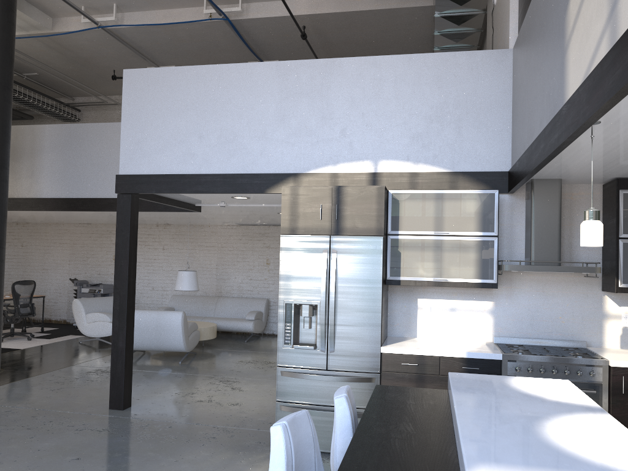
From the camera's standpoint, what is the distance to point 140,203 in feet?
25.3

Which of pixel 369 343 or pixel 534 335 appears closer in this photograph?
pixel 369 343

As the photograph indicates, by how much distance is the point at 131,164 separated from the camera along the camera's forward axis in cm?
558

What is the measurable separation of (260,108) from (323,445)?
124 inches

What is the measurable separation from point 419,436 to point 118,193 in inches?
174

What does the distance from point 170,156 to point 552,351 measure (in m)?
3.94

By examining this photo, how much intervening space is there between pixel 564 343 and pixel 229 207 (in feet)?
15.4

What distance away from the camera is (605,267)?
4550mm

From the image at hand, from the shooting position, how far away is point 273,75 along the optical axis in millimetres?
5304

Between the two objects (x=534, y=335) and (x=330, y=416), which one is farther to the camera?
(x=534, y=335)

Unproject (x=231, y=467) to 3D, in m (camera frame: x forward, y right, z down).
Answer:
(4.07, -0.62, 1.67)

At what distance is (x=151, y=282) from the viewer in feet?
39.1

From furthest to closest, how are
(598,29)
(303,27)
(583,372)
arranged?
(303,27) → (583,372) → (598,29)

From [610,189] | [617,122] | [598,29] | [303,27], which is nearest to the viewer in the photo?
[598,29]

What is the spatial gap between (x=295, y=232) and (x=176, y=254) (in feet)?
25.6

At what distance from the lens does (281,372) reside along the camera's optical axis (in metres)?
4.48

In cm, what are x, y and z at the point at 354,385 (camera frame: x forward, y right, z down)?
(435, 32, 113)

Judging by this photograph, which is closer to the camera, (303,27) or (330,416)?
(330,416)

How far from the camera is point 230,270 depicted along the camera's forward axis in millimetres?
11533

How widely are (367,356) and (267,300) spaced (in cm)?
691

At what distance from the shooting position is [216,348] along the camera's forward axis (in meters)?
9.53

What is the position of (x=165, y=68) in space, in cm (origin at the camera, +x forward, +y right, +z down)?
(554, -151, -178)

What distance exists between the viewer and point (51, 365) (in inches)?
300
